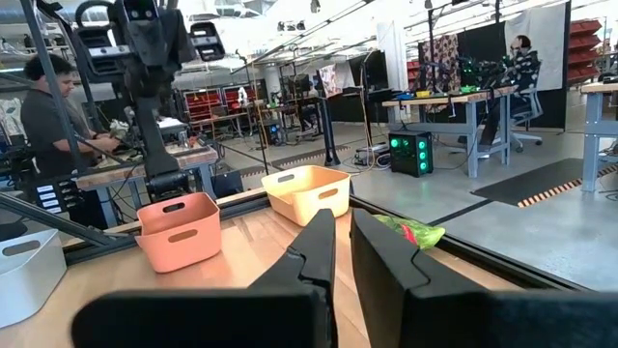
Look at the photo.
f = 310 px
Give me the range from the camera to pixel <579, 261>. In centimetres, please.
182.2 centimetres
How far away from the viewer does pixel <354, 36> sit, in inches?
207.8 inches
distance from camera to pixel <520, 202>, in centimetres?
267.7 centimetres
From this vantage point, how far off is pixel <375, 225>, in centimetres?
9.1 centimetres
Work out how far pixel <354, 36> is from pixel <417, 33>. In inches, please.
44.7 inches
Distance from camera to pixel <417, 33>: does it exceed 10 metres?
no
